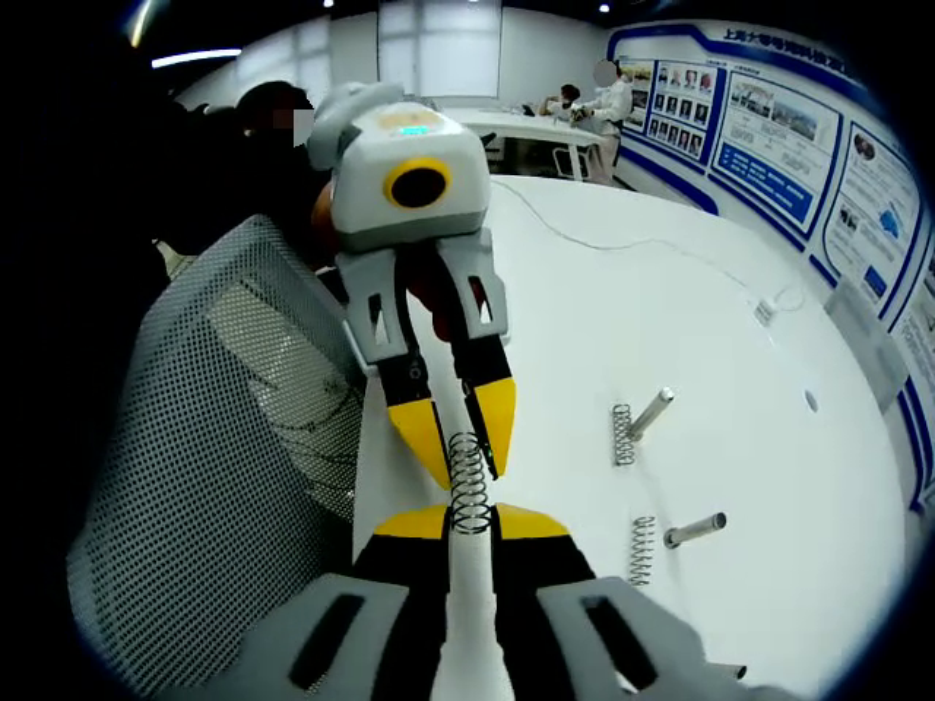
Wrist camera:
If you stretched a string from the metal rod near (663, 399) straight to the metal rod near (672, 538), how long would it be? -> Looks like 4.2 inches.
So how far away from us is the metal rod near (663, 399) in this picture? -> Looks like 7.3 inches.
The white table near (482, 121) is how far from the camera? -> 62.1 inches or so.
